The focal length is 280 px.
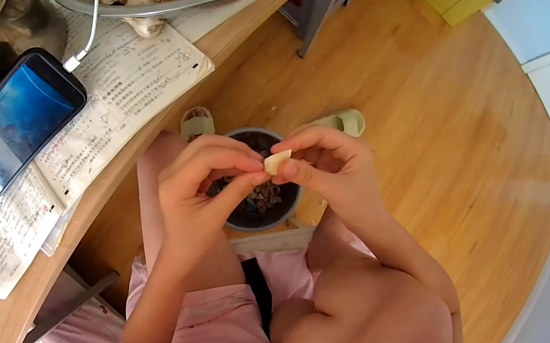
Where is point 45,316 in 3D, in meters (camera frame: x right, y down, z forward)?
(-0.566, 0.361, 0.450)

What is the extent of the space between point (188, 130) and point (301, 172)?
2.624 feet

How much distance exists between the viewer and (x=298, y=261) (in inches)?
21.65

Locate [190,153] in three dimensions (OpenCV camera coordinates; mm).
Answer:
(-65, -14, 208)

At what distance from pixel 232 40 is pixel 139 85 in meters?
0.104

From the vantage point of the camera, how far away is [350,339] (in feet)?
0.588

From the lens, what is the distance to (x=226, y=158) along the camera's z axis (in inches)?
8.08

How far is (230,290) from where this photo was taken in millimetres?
465

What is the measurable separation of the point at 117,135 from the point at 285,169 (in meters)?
0.147

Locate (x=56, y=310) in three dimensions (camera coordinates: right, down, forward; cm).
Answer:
(-57.6, 36.8, 50.3)

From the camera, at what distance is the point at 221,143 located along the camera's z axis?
0.210 meters

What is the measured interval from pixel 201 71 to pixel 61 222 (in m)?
0.204

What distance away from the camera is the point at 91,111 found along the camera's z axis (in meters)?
0.210

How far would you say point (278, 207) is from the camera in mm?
793

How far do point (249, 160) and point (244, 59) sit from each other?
940mm

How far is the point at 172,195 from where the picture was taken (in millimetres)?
203

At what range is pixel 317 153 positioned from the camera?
266mm
